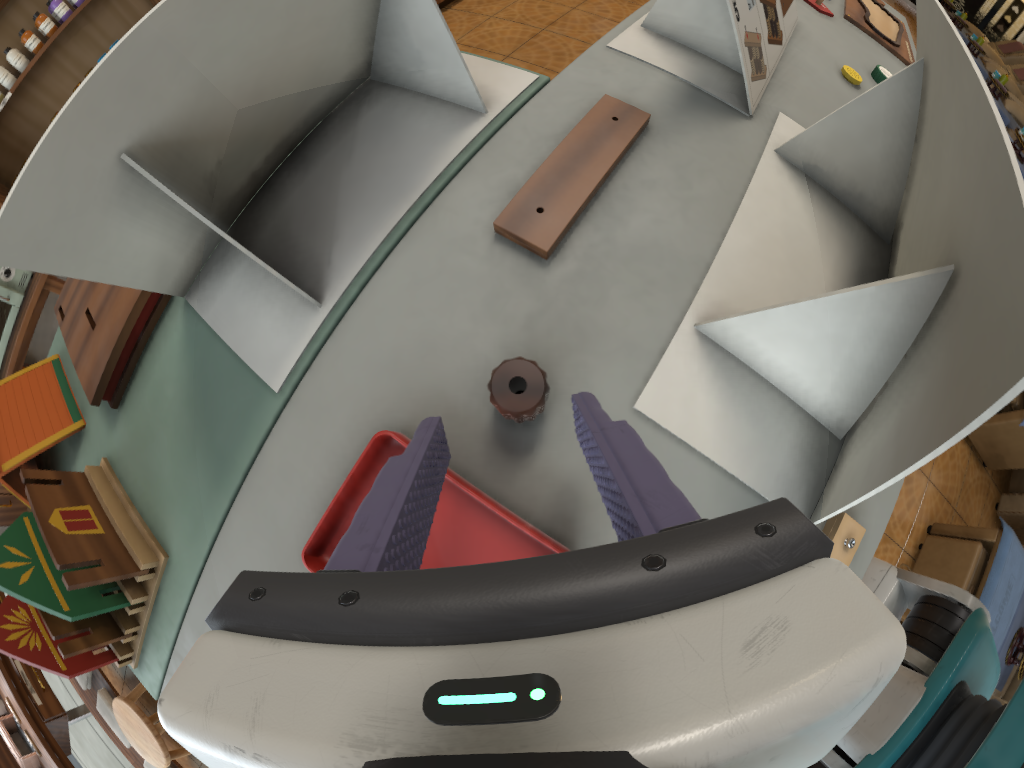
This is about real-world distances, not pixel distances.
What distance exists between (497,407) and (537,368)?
3.9 cm

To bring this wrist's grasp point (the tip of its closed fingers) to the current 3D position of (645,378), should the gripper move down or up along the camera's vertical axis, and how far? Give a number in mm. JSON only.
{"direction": "up", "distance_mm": 26}

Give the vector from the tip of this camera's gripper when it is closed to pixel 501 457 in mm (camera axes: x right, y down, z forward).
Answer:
(-6, 32, 87)

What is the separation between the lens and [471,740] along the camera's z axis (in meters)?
0.04

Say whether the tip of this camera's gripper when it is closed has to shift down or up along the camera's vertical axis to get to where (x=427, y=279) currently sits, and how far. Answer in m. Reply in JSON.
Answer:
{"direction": "up", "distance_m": 0.108}

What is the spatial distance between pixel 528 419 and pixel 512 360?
0.06m

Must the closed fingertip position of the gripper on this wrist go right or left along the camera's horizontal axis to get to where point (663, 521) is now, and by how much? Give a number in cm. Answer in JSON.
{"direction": "right", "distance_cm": 3.9}

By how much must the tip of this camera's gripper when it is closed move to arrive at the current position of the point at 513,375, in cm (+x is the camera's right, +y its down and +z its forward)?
(0.2, -2.7, 4.0)

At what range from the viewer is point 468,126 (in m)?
0.35

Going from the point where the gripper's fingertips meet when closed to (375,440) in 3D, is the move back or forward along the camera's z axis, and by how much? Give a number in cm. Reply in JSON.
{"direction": "forward", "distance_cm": 6.6}

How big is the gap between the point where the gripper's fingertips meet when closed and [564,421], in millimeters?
97

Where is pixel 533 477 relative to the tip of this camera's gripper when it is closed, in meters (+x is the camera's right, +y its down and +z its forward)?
(0.017, 0.046, 0.083)

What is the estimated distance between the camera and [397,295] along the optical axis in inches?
12.64

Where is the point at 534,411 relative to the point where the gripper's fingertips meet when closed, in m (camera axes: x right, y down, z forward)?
(0.015, -0.005, 0.040)

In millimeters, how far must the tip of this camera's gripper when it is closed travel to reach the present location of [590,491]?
114

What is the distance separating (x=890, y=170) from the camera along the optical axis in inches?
9.11

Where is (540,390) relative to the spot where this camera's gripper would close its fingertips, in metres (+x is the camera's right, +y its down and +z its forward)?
(0.018, -0.018, 0.037)

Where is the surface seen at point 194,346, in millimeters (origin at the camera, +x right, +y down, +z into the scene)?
(-329, -39, 329)

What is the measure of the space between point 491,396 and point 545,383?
3.4cm

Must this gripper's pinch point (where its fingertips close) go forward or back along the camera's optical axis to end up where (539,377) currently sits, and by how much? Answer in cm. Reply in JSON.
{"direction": "forward", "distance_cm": 3.8}
